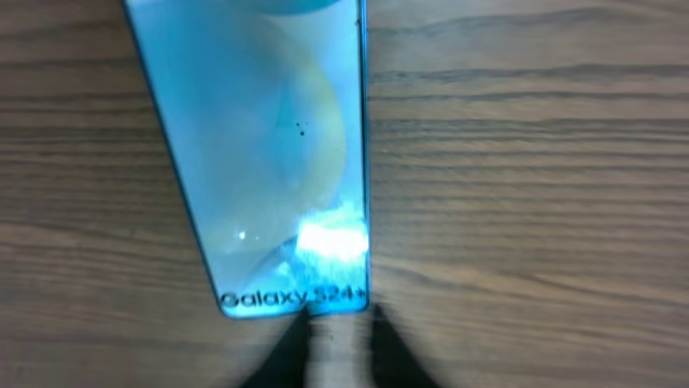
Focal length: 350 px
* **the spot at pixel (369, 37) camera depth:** 4.7 in
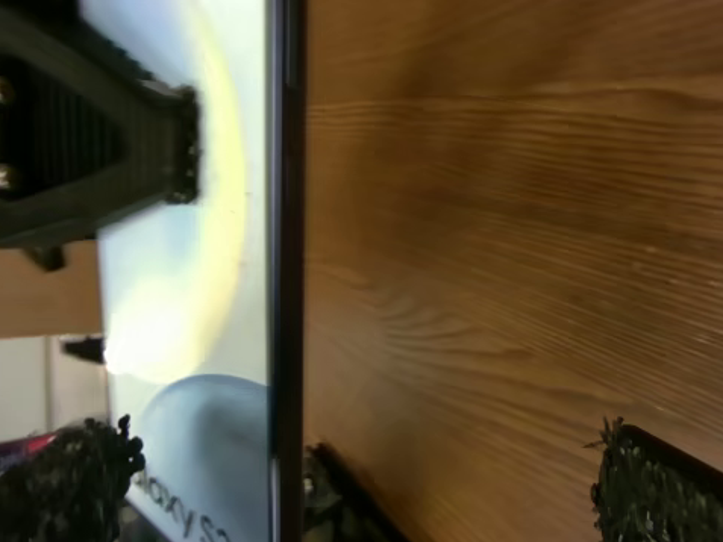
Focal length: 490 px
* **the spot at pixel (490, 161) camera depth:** 13.2 in
